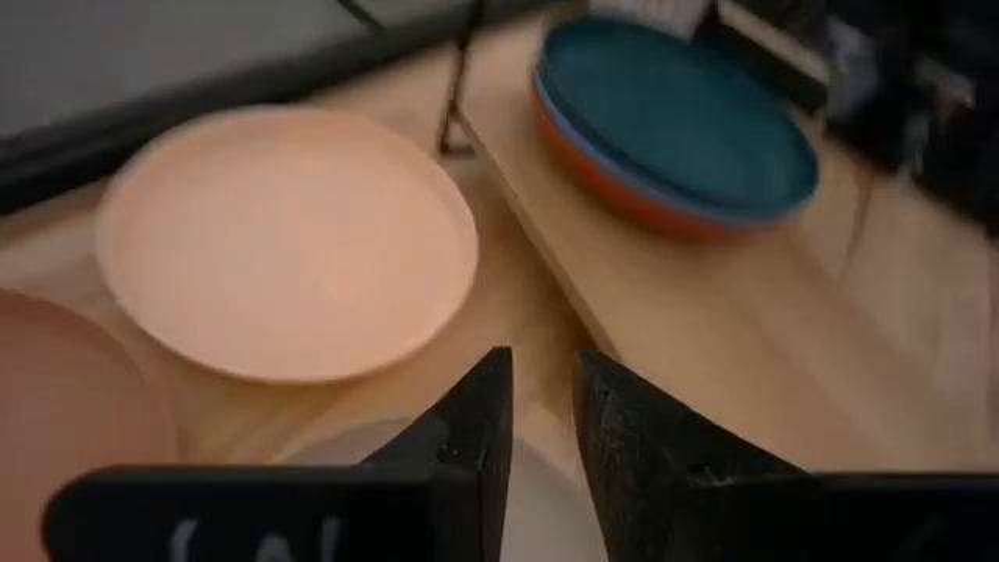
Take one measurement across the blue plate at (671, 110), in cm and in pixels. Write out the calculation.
Physical size ≈ 20.3 cm
Edges: (544, 46), (814, 190)
Size in the image = sqrt((814 - 544)^2 + (190 - 46)^2) = 306 px
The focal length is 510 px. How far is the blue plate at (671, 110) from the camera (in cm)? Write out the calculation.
Depth = focal length * physical size / size in the image = 510 * 20.3 / 306 = 33.8 cm
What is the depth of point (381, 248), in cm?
30.5
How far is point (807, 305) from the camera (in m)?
0.333
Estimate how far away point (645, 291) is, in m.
0.293
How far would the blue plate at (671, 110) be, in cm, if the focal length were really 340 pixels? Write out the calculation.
Depth = focal length * physical size / size in the image = 340 * 20.3 / 306 = 22.6 cm
